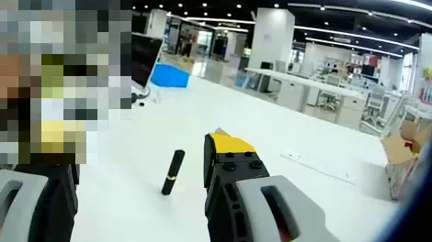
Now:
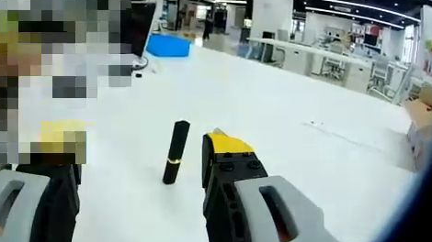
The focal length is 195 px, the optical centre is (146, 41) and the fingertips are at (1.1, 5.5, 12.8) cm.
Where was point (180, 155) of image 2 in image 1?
[176, 173]
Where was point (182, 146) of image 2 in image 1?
[178, 167]
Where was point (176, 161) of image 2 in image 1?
[172, 178]
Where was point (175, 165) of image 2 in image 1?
[171, 181]
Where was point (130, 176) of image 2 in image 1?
[135, 188]
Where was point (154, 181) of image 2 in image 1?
[153, 193]
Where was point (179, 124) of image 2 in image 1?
[178, 152]
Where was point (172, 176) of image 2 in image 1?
[169, 189]
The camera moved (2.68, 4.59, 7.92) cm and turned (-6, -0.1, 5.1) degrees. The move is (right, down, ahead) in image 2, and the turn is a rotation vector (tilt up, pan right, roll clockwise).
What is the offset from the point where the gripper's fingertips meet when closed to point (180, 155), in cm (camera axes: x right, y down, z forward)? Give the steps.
Match in image 1: (176, 173)
Lens distortion: too large to triangulate
Depth ≈ 19.3 cm
Right of the camera ≈ 3.9 cm
Down from the camera ≈ 13.0 cm
From the fingertips = (right, down, depth) − fingertips = (3.9, 13.0, 19.3) − (1.1, 5.5, 12.8) = (2.8, 7.5, 6.5) cm
Between the fingers? no
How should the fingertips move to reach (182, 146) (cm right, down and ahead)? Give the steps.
Match in image 1: (178, 167)
Lens distortion: too large to triangulate
Depth ≈ 19.0 cm
Right of the camera ≈ 3.9 cm
Down from the camera ≈ 11.6 cm
From the fingertips = (right, down, depth) − fingertips = (3.9, 11.6, 19.0) − (1.1, 5.5, 12.8) = (2.8, 6.1, 6.2) cm
Between the fingers? no
